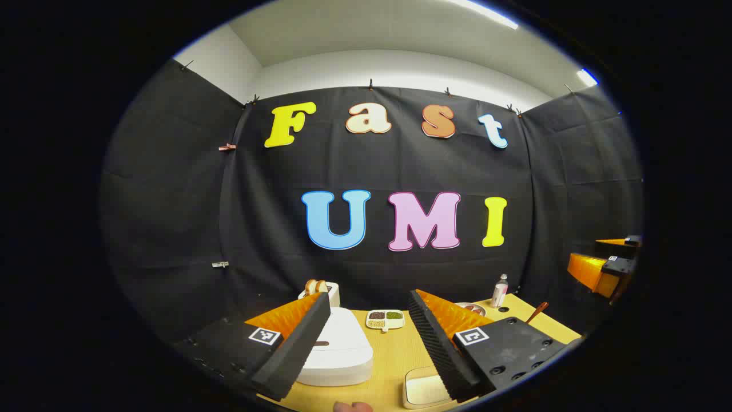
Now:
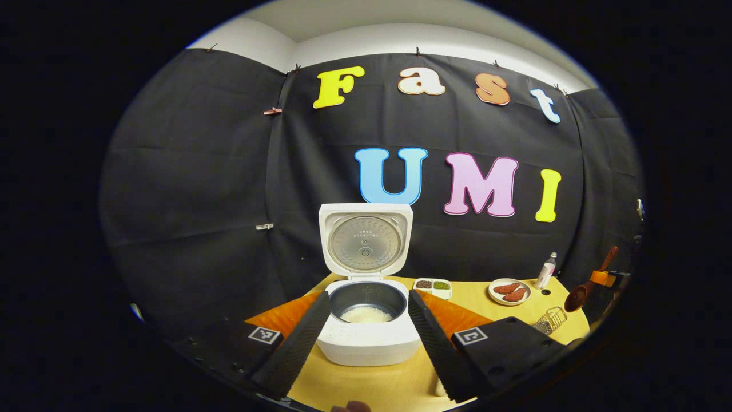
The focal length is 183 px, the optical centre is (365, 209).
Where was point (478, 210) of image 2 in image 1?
[422, 245]
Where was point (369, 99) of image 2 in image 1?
[317, 139]
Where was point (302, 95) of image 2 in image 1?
[256, 132]
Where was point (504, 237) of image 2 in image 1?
[451, 265]
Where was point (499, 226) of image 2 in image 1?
[445, 257]
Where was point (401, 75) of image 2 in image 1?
[350, 112]
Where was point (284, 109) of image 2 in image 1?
[238, 145]
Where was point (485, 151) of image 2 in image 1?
[426, 188]
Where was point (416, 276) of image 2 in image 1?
[368, 308]
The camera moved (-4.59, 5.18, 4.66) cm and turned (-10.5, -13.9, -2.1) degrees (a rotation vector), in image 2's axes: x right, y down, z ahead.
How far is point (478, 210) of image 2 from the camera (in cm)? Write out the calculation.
In image 1: (422, 245)
Lens distortion: too large to triangulate
Depth by eye ≈ 69.8 cm
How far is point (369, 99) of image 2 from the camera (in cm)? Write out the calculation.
In image 1: (317, 139)
Lens distortion: too large to triangulate
Depth by eye ≈ 74.2 cm
